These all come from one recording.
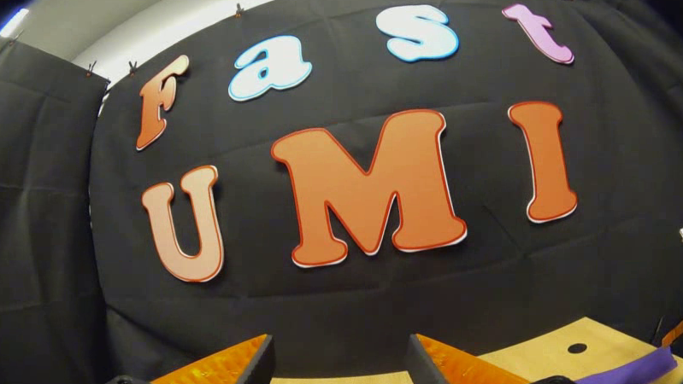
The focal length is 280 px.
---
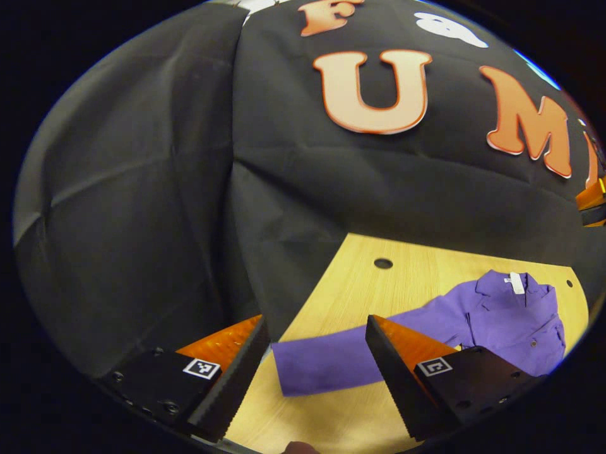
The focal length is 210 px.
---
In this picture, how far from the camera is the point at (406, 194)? Around 0.544 meters.
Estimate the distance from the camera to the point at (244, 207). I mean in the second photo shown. Around 0.759 meters.
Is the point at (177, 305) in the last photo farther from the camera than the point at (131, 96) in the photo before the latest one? No.
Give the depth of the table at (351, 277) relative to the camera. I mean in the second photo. Around 0.503 meters.
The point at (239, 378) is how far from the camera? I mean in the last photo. Around 0.072 meters.
